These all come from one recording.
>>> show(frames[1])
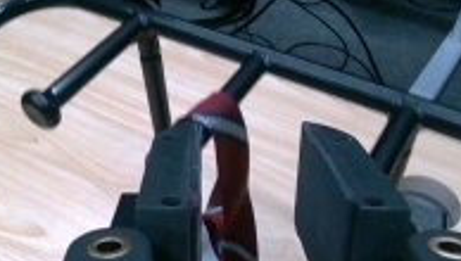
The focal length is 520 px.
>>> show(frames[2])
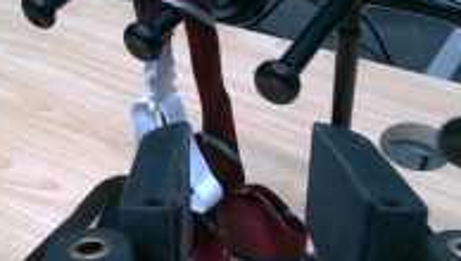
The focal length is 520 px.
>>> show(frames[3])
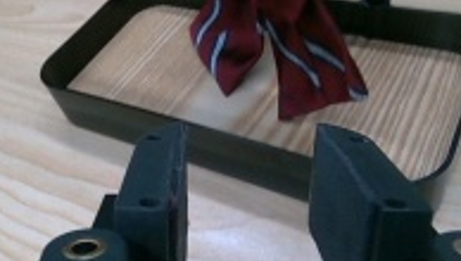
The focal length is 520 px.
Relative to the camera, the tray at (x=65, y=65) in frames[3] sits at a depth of two hundred seventy-eight millimetres.
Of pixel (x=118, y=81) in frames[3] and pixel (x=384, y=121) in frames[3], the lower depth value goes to pixel (x=384, y=121) in frames[3].
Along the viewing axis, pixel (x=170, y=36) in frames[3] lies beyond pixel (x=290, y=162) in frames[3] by ninety-eight millimetres.
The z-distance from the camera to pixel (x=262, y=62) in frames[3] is two hundred sixty-two millimetres.
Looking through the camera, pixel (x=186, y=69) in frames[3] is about two hundred seventy-two millimetres away.
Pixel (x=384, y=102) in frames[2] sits four hundred five millimetres from the camera.
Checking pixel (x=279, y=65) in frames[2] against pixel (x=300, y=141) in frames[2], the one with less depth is pixel (x=279, y=65) in frames[2].
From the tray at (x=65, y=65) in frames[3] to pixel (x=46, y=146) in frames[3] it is forty-five millimetres.
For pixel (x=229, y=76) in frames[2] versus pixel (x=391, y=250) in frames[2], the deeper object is pixel (x=229, y=76) in frames[2].
